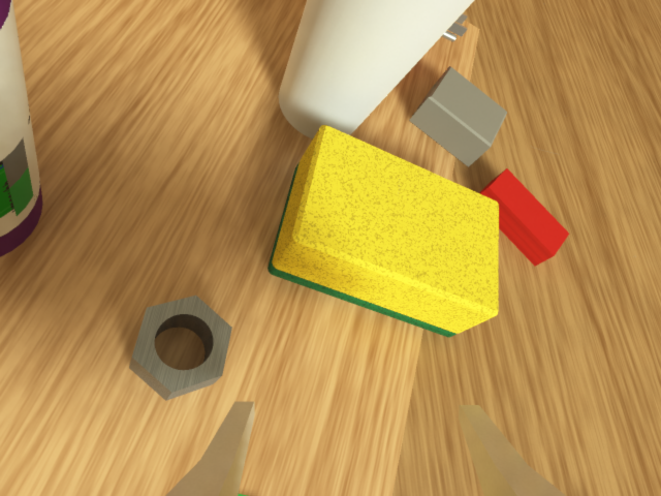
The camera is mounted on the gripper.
A straight line from the nut located at x=193, y=321 to the sponge located at x=388, y=237 would be 8.7 centimetres long.
The block located at x=525, y=218 lies at roughly 29.2 centimetres from the camera.
Measured in 3D, the distance from the cup located at x=356, y=57 to the block located at x=525, y=218 is 14.2 centimetres.
The surface at x=306, y=194 appears at a camera distance of 21.0 centimetres.
When the surface at x=628, y=298 and the sponge located at x=388, y=237 are compared by distance to the camera, the closer is the sponge located at x=388, y=237.
